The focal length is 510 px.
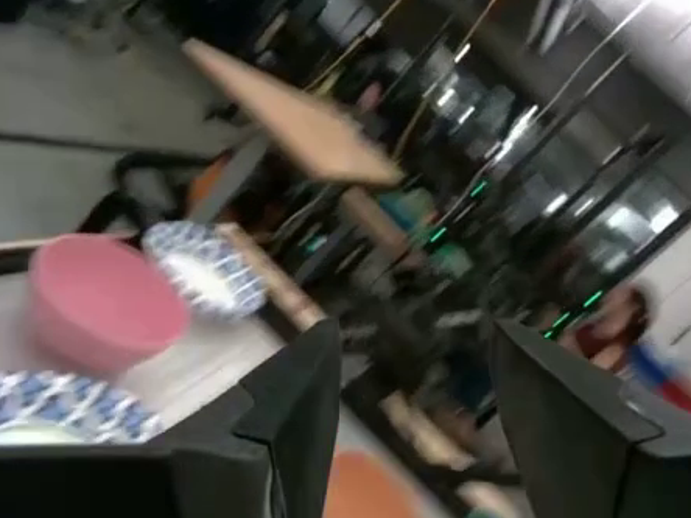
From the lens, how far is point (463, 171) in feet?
11.345

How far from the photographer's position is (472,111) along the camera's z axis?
139.76 inches

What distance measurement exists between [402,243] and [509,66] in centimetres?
251.4

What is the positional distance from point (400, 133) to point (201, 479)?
12.130ft

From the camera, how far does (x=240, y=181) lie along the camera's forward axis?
7.697ft

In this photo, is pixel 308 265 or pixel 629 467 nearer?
pixel 629 467

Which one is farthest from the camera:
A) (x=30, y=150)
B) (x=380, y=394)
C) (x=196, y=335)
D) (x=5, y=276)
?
(x=30, y=150)

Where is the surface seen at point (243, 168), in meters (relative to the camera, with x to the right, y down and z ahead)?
(-0.463, -0.413, 2.325)

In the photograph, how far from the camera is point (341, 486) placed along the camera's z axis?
1.925 ft

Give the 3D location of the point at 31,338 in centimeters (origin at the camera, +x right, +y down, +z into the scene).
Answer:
(-30.1, 7.6, 49.5)

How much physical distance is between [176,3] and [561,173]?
11.814 feet

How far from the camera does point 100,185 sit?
2636 mm

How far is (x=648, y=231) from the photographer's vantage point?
3.496m

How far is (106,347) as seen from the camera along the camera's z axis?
0.470 metres

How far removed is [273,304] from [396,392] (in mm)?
257

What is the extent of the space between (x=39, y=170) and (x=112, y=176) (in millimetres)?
447

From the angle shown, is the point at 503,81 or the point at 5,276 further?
the point at 503,81

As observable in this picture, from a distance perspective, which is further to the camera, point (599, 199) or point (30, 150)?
point (599, 199)

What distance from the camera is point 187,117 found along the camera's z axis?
4611mm

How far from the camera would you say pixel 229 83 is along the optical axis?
2.048 meters

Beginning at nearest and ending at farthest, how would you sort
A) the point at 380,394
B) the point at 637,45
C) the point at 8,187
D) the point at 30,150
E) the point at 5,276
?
the point at 5,276, the point at 380,394, the point at 8,187, the point at 30,150, the point at 637,45

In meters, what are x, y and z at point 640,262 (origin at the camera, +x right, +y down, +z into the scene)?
(2.135, 0.022, 3.532)

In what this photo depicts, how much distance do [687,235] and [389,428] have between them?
3.591 m
